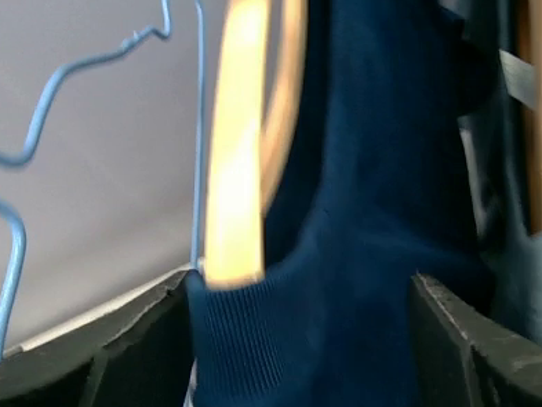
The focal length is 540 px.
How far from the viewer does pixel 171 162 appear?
0.525 meters

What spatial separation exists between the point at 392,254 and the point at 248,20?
0.087m

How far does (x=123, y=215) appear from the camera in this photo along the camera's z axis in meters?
0.562

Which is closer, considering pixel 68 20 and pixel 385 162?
pixel 385 162

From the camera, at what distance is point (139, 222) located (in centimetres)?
57.7

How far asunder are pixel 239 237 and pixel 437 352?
4.8 centimetres

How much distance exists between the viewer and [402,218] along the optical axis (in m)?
0.186

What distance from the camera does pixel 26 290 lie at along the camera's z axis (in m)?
0.606

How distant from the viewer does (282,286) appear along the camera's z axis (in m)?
0.116

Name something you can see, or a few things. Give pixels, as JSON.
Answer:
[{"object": "tan wooden hanger", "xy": [243, 135]}, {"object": "thin blue wire hanger", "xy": [15, 177]}, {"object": "t-shirt", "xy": [346, 342]}]

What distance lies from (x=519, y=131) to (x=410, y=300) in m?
0.061

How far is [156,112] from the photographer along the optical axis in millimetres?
475

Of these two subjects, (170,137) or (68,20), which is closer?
(68,20)

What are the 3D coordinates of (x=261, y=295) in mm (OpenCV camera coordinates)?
(-2, 19, 112)

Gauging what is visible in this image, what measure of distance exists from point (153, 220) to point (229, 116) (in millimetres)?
472

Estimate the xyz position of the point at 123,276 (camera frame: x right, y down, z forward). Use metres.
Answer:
(-0.168, 0.085, 0.637)

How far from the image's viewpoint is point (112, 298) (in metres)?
0.664

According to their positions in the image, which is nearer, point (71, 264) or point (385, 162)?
point (385, 162)
